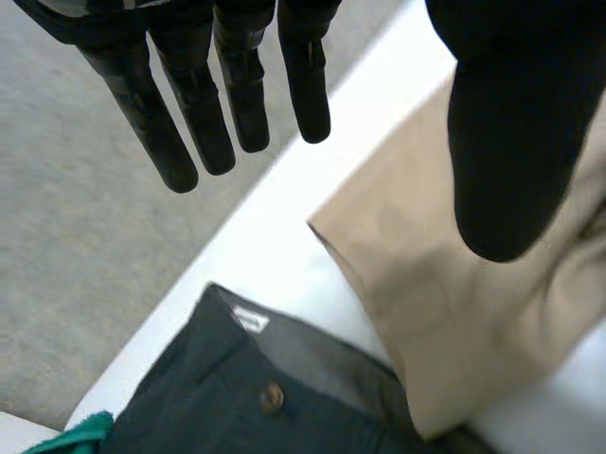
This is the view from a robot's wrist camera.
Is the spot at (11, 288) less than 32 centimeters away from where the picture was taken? No
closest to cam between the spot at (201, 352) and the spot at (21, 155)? The spot at (201, 352), it seems.
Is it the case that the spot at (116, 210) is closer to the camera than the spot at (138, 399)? No
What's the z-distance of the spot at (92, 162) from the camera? That's 54.0 centimeters.
